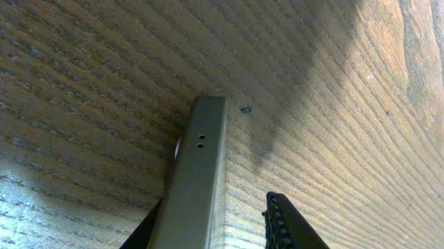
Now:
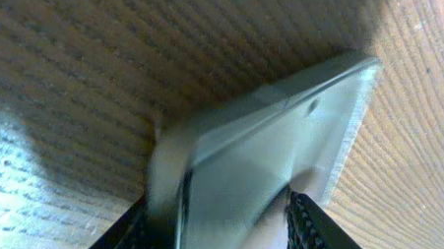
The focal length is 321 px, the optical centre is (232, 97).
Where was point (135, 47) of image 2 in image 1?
[89, 132]
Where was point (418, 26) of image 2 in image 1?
[370, 76]
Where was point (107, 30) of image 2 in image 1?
[60, 120]
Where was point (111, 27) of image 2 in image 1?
[64, 117]
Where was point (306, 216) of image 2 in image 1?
on the gripper
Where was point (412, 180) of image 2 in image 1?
[390, 213]
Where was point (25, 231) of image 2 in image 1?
out of view
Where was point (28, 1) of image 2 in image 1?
out of view
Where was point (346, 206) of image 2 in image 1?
hidden
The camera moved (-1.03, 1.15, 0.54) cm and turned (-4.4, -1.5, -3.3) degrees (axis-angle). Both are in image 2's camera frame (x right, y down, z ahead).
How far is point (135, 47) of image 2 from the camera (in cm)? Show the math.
In image 1: (89, 132)
Lens distortion: small
Corrected for the turn = (89, 132) rotated by (4.4, 1.5, 3.3) degrees = (99, 99)
Disparity in y = 99 - 47 = 52 px
Pixels from centre = 99 - 97 = 2 px
Depth = (focal length * move down - pixels from centre * move ahead) / disparity = (321 * 1.15 - 2 * 0.54) / 52 = (369.15 - 1.08) / 52 = 368.07 / 52 = 7.1 cm
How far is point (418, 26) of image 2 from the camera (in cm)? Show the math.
In image 1: (370, 76)
Lens distortion: small
Corrected for the turn = (370, 76) rotated by (4.4, 1.5, 3.3) degrees = (383, 59)
Disparity in x = 383 - 418 = -35 px
Pixels from centre = 383 - 232 = 151 px
Depth = (focal length * move right - pixels from centre * move ahead) / disparity = (321 * (-1.03) - 151 * 0.54) / (-35) = (-330.63 - 81.54) / (-35) = -412.17 / (-35) = 11.8 cm
